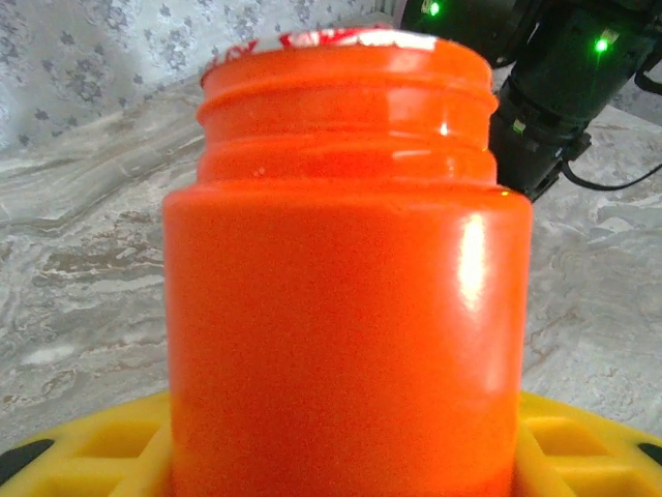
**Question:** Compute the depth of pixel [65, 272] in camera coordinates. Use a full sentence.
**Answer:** The depth of pixel [65, 272] is 332 mm.

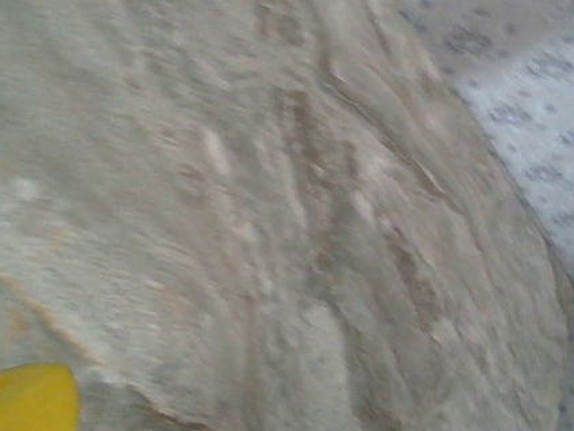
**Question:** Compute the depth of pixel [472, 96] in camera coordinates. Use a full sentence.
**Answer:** The depth of pixel [472, 96] is 587 mm.

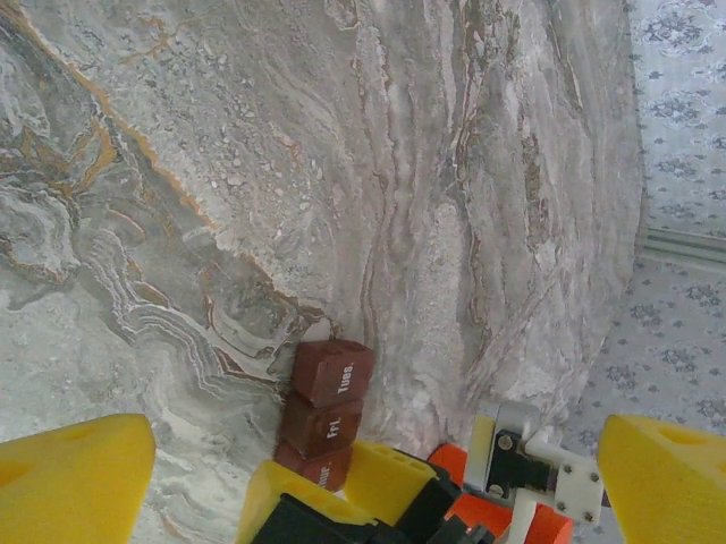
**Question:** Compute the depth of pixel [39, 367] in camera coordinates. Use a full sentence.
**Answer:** The depth of pixel [39, 367] is 149 mm.

